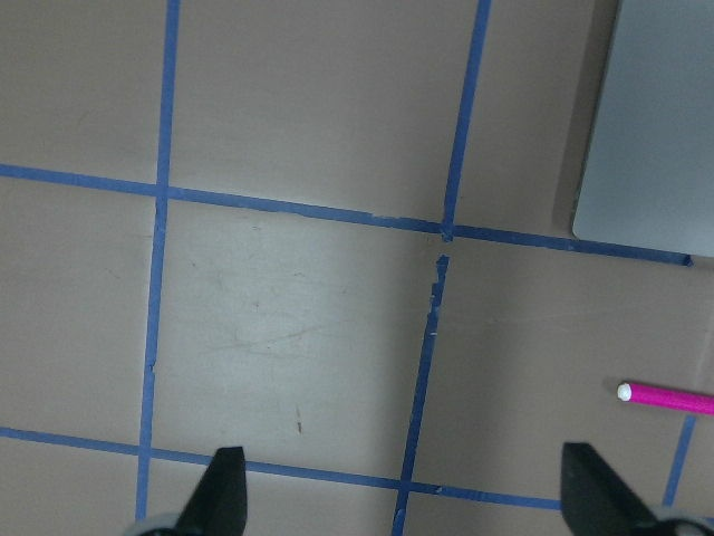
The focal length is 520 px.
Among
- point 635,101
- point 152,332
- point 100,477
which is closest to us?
point 635,101

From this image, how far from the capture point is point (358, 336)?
45.4 centimetres

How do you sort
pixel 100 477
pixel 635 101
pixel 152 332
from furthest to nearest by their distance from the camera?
pixel 100 477 > pixel 152 332 > pixel 635 101

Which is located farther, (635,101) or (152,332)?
(152,332)

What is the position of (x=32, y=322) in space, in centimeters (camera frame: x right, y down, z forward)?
(-29.2, 4.6, 46.1)

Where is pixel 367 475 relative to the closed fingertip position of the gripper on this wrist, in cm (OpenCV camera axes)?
(-0.5, 13.2, 31.9)

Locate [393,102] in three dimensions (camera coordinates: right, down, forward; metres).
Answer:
(0.027, -0.135, 0.415)

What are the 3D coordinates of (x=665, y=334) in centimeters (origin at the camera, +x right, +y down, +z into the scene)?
(26.3, 5.5, 44.5)

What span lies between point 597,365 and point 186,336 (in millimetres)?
362

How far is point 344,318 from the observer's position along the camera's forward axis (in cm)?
45.1

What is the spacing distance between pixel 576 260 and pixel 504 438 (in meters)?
0.17

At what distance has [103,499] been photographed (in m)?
0.49

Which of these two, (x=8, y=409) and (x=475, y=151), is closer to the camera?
(x=475, y=151)

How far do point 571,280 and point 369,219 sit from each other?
0.18 metres

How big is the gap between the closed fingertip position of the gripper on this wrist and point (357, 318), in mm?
291

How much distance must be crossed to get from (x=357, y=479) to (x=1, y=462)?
339 millimetres

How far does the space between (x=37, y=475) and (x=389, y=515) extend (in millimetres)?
337

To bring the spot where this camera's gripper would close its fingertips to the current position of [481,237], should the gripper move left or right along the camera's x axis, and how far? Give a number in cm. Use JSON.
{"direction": "right", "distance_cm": 8.9}

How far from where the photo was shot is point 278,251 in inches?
17.40

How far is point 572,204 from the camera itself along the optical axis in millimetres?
425

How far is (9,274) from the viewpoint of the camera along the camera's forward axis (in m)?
0.45

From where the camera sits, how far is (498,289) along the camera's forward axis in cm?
44.2

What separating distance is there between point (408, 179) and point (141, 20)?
0.25m

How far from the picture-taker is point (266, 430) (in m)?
0.47

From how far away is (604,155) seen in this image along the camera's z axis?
0.41 meters

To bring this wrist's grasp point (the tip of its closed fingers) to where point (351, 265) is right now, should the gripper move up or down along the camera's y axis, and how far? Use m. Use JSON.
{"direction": "up", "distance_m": 0.062}

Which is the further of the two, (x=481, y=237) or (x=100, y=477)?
(x=100, y=477)
